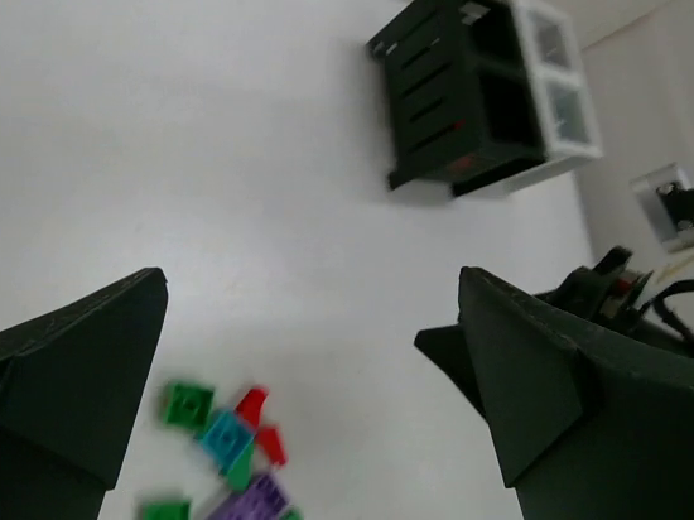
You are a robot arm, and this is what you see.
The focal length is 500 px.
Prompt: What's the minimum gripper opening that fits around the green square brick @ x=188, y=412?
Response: 31 millimeters

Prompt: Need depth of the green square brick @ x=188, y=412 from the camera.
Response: 353 millimeters

